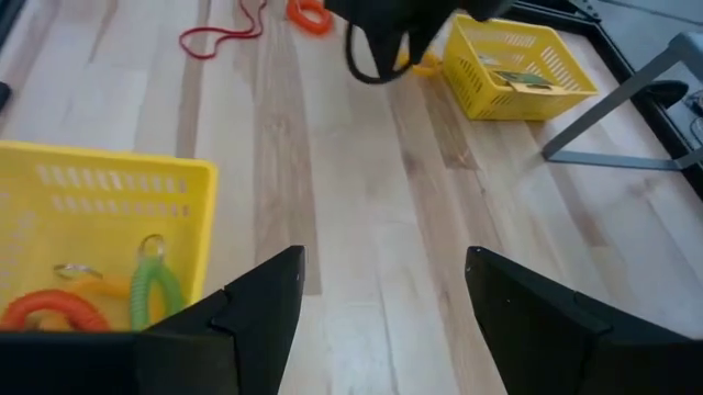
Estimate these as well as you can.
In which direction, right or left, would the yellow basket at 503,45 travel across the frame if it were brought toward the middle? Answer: left
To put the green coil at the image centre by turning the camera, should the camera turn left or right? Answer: left
